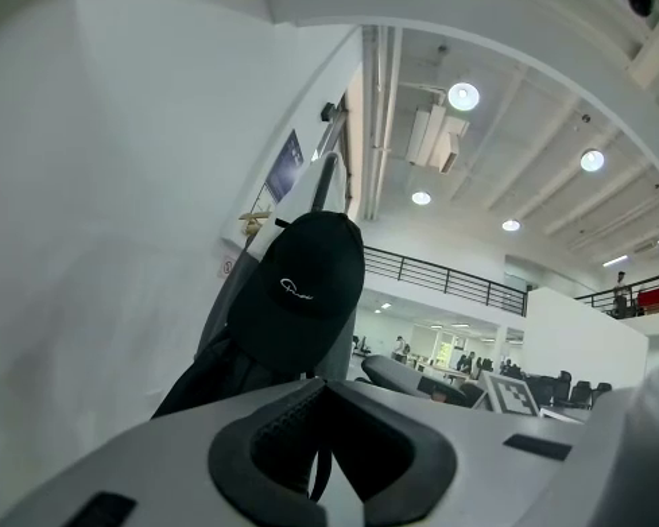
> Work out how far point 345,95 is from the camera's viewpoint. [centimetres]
about 295.0 cm
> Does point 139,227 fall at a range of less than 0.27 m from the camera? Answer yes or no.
no
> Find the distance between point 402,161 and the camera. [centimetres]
about 509.1 cm
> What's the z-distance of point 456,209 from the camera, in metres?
about 6.347 m
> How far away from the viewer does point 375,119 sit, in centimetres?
about 347.8 cm
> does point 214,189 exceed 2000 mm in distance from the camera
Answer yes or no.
no
